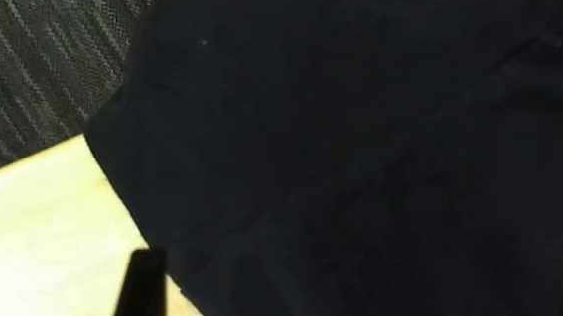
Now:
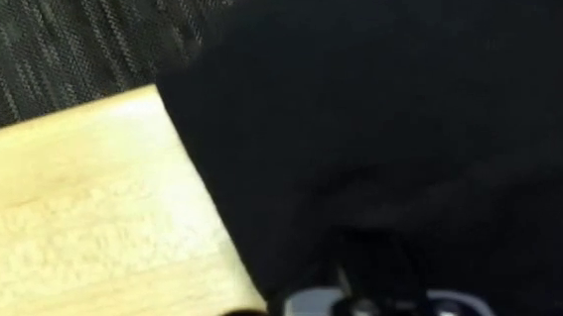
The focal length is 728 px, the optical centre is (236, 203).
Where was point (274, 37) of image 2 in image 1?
[155, 99]
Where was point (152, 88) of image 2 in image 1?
[80, 141]
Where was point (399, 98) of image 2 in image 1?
[241, 143]
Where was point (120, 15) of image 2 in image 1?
out of view
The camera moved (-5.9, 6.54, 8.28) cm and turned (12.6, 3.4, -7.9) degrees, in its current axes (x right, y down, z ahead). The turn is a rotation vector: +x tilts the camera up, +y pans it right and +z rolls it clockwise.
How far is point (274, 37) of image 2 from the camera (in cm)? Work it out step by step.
Same point in image 1: (155, 99)
Lens distortion: small
Without the rotation = (155, 99) rotated by (-12.6, -3.4, 7.9) degrees = (116, 246)
Shift in y = 246 - 37 = 209 px
Pixels from centre = 246 - 203 = 43 px
Depth = (focal length · move down - pixels from centre · move ahead) / shift = (728 · 6.54 - 43 · 8.28) / 209 = (4761.12 - 356.04) / 209 = 4405.08 / 209 = 21.1 cm
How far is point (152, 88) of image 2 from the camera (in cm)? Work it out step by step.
Same point in image 1: (80, 141)
Lens distortion: small
Without the rotation = (80, 141) rotated by (-12.6, -3.4, 7.9) degrees = (33, 277)
Shift in y = 277 - 88 = 189 px
Pixels from centre = 277 - 203 = 74 px
Depth = (focal length · move down - pixels from centre · move ahead) / shift = (728 · 6.54 - 74 · 8.28) / 189 = (4761.12 - 612.72) / 189 = 4148.4 / 189 = 21.9 cm
